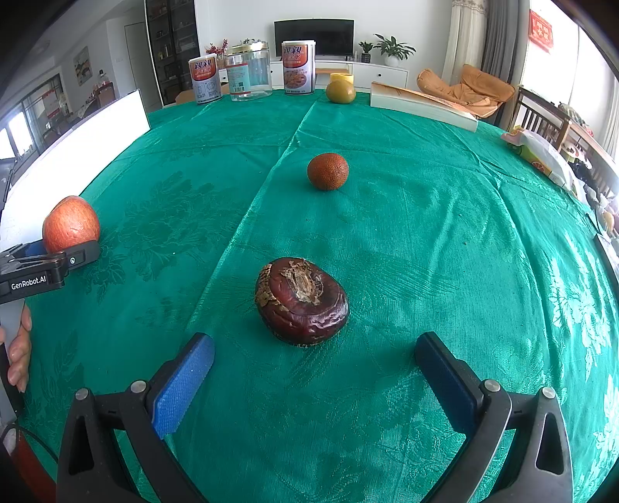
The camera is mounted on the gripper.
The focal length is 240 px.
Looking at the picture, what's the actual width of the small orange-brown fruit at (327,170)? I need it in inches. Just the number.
1.3

